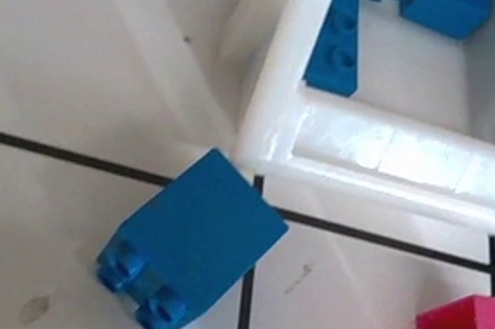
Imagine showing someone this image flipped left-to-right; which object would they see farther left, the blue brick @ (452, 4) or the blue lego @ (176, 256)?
the blue brick

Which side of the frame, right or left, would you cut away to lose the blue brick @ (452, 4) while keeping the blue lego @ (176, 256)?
right

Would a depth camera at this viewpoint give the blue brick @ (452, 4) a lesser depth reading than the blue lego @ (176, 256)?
no

